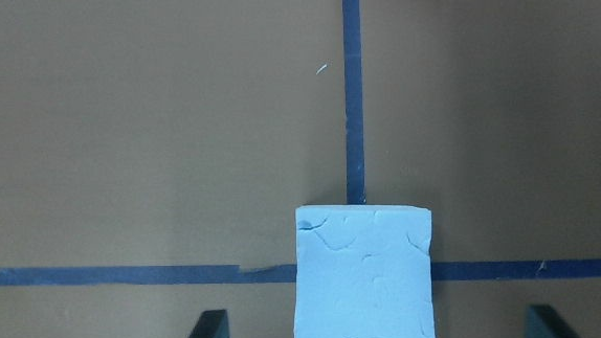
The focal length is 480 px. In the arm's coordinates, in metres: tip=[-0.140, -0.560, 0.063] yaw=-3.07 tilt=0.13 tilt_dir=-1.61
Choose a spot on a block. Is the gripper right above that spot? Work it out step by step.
Block: at (364, 301)
Where the gripper would land: (363, 280)
Offset right in the picture ~ 0.000 m
Offset up in the picture ~ -0.009 m
Picture right, in the arm's axes = (cos(yaw), sin(yaw)) = (cos(-3.07), sin(-3.07)) = (-0.997, -0.072)
Picture up, in the arm's axes = (-sin(yaw), cos(yaw)) = (0.072, -0.997)
Move = offset right * picture right + offset up * picture up = 0.000 * (-0.997, -0.072) + (-0.009) * (0.072, -0.997) = (-0.001, 0.009) m
Goal = tip + move = (-0.140, -0.560) + (-0.001, 0.009) = (-0.141, -0.551) m
Length of the move = sqrt((-0.001)**2 + 0.009**2) = 0.009 m
Lined up (within 0.02 m)? 0.009 < 0.02, so yes
